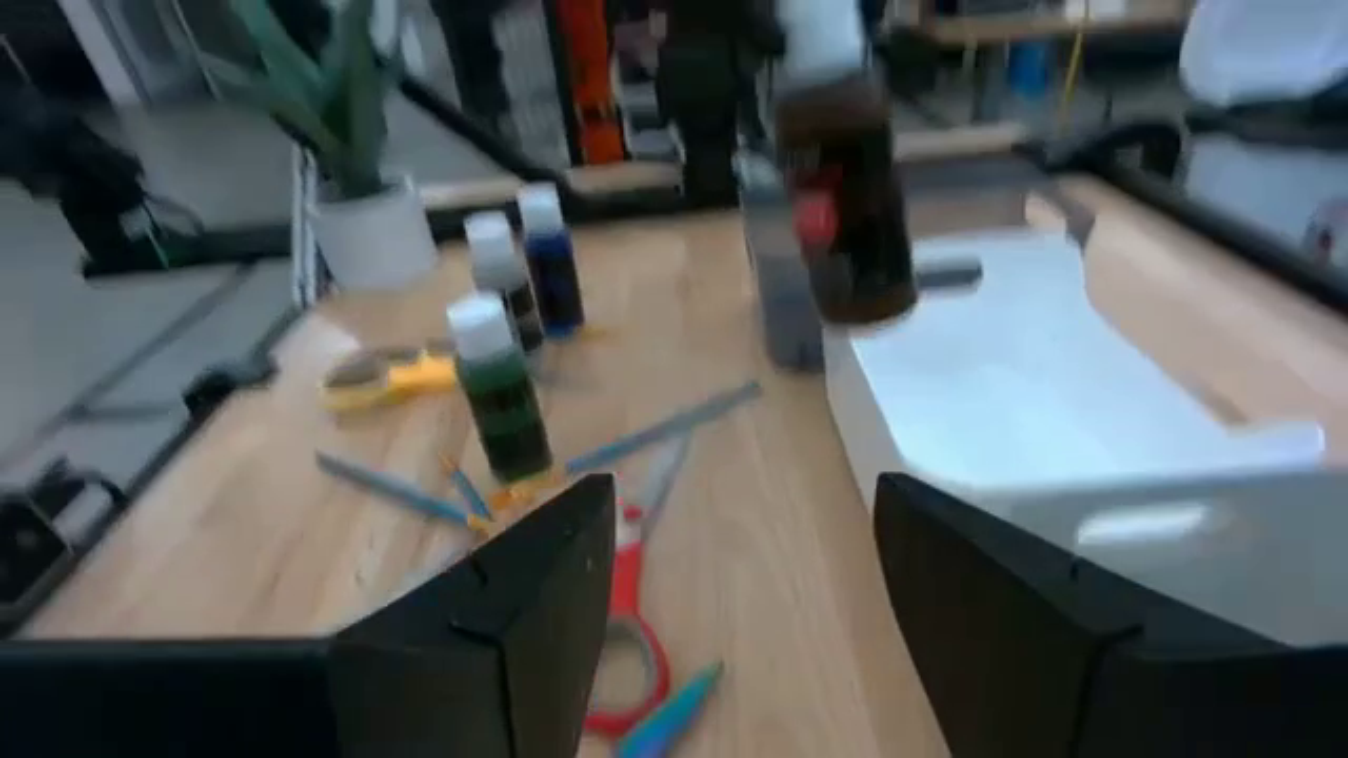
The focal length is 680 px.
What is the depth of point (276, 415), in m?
0.443
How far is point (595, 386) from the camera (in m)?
0.434
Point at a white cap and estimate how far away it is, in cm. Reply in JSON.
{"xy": [479, 323], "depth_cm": 31.5}
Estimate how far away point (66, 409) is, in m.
2.163
